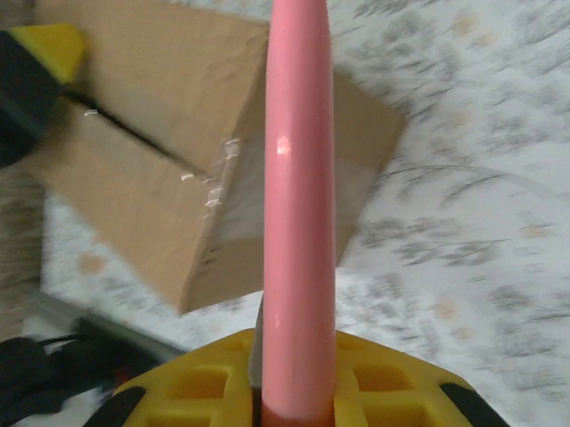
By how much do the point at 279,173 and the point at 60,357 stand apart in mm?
491

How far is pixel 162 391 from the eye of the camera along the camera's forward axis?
0.063 m

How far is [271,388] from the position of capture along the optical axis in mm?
61

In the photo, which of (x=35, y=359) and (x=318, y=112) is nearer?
(x=318, y=112)

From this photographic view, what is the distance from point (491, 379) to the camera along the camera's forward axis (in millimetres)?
231

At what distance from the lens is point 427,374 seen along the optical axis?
6.7 cm

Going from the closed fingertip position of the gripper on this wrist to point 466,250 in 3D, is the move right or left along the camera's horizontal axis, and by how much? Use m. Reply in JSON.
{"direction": "right", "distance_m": 0.123}

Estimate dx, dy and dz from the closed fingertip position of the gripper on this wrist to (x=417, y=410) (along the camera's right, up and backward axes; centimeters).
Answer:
(2.1, 0.2, 3.4)

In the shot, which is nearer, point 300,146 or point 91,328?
point 300,146

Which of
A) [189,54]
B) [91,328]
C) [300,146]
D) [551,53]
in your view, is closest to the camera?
[300,146]

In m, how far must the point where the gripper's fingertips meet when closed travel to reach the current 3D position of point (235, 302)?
0.280

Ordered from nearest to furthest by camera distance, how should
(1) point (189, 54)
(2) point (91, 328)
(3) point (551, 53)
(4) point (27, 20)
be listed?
(1) point (189, 54), (3) point (551, 53), (2) point (91, 328), (4) point (27, 20)

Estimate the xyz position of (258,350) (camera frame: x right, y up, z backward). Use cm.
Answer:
(-0.6, -3.0, -7.4)

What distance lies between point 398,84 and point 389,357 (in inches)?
9.64

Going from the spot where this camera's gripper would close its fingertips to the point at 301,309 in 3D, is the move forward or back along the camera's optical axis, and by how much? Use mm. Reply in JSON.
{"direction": "back", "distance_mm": 33}

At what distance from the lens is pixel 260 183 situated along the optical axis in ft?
0.512

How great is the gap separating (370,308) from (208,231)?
0.177 meters

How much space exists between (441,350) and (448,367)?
0.040 ft

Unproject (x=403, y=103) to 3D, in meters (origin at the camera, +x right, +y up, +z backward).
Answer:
(0.090, 0.085, -0.267)

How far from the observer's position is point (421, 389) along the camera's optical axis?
6.2 centimetres

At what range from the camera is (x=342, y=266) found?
29.4 centimetres

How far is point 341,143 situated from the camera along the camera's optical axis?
217mm

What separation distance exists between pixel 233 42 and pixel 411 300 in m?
0.215

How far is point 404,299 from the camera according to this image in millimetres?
264

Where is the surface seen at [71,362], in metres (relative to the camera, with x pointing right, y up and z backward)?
(-0.266, -0.184, -0.424)

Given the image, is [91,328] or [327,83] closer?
[327,83]

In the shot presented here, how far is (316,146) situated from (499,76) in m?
0.232
